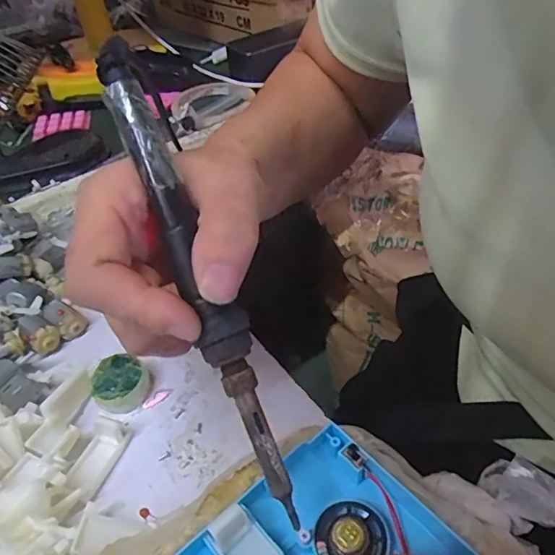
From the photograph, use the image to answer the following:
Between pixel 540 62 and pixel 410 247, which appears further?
pixel 410 247

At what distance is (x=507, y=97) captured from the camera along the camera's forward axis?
20.0 centimetres

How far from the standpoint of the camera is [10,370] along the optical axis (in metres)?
0.300

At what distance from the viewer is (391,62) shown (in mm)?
305

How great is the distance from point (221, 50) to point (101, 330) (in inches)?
19.02

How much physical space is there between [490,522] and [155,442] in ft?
0.564

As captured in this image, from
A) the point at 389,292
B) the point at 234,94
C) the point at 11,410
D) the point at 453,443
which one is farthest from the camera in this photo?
the point at 389,292

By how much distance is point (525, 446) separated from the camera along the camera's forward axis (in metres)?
0.291

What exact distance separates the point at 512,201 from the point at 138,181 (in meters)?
0.153

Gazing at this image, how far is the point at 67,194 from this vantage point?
0.440 meters

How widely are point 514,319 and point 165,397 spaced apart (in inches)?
7.71

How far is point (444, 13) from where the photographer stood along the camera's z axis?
225mm

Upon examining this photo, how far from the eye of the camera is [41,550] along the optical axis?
0.218 meters

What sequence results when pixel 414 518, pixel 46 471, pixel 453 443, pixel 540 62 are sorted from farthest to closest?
pixel 453 443, pixel 46 471, pixel 414 518, pixel 540 62

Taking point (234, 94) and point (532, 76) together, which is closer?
point (532, 76)

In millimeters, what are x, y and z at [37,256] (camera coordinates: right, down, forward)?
(-181, -15, 373)

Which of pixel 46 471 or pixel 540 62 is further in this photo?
pixel 46 471

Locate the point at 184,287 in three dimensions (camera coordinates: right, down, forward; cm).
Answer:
(-3.6, 0.4, 19.2)

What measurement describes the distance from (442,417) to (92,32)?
0.626 metres

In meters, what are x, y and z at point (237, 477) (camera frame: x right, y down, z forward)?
(-0.017, 0.087, 0.215)

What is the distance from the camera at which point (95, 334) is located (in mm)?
344

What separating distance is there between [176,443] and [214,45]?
2.001 ft

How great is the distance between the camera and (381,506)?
20.9 cm
